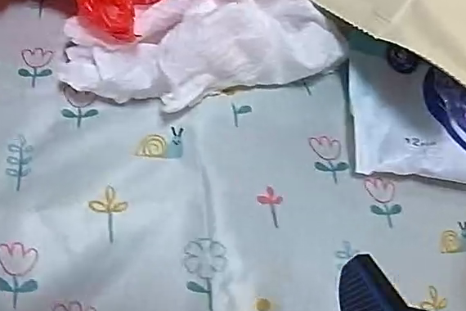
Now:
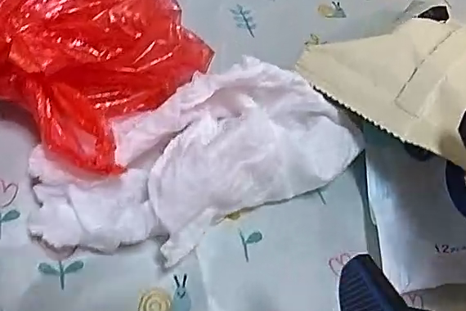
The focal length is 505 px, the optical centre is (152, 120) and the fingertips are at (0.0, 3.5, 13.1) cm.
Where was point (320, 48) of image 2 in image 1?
out of view
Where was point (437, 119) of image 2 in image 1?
[408, 27]
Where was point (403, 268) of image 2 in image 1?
[375, 154]
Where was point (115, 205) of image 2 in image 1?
[130, 65]
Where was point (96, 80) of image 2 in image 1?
out of view
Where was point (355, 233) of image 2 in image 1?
[335, 122]
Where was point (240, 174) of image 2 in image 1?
[233, 47]
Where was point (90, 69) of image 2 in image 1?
out of view
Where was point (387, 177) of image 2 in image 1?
[367, 80]
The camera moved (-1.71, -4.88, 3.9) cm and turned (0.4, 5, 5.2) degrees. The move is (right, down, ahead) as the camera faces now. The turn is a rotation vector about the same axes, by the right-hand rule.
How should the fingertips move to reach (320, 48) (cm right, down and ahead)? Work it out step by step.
Match in image 1: out of view, so can't triangulate
Depth: about 20.2 cm
Right of the camera: about 7.0 cm
Down from the camera: about -3.0 cm
Offset = (right, down, depth) - fingertips = (7.0, -3.0, 20.2) - (0.0, 3.5, 13.1) = (7.0, -6.5, 7.1) cm
Is that point where the fingertips would close? no
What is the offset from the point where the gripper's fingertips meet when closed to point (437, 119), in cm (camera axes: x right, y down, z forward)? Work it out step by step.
Match in image 1: (408, 27)
Lens distortion: too large to triangulate
Depth: about 16.7 cm
Right of the camera: about 10.7 cm
Down from the camera: about 0.0 cm
Offset = (right, down, depth) - fingertips = (10.7, 0.0, 16.7) - (0.0, 3.5, 13.1) = (10.7, -3.5, 3.6) cm
Is that point where the fingertips would close? no
